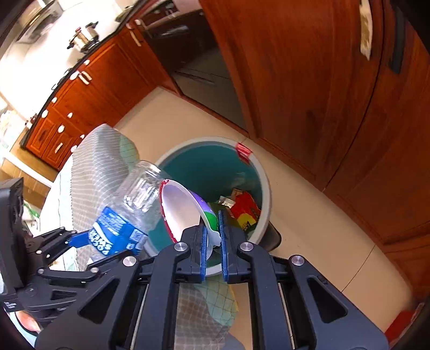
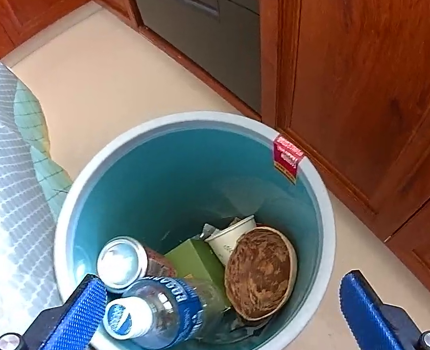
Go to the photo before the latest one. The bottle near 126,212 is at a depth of 15.6 centimeters.
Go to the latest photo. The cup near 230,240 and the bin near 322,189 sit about 16.3 centimeters from each other.
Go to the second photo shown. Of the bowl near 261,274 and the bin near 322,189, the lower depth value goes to the bin.
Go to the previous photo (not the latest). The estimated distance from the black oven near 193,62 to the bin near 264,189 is 53.5 centimeters.
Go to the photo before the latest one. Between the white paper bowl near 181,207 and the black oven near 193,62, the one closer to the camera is the white paper bowl.
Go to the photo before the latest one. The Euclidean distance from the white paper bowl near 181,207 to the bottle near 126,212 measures 6.7 centimeters.
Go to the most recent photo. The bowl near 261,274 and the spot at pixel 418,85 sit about 28.0 centimeters from each other.
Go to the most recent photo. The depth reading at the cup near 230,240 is 36.8 centimeters.
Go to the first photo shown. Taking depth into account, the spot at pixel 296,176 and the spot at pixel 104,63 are 143.7 centimeters apart.
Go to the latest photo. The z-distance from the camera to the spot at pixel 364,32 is 30.4 centimeters.
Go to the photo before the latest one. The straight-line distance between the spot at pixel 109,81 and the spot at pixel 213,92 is 96.7 centimeters.
